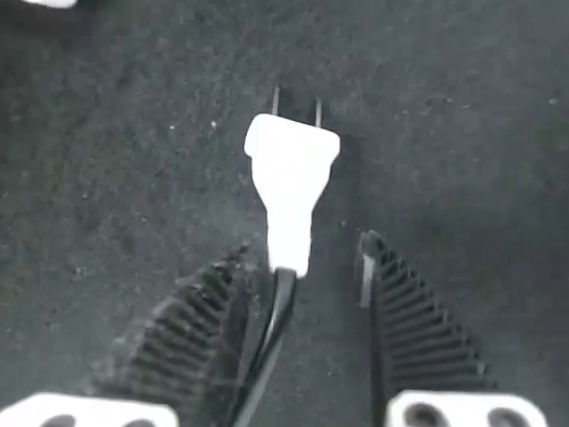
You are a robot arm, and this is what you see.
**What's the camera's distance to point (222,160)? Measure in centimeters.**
15 cm.

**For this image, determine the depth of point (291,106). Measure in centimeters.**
14 cm.

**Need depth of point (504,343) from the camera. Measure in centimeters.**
17 cm.

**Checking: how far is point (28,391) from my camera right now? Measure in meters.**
0.17 m.

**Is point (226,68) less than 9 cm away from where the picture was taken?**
No.

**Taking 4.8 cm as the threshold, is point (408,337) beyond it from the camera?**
Yes.

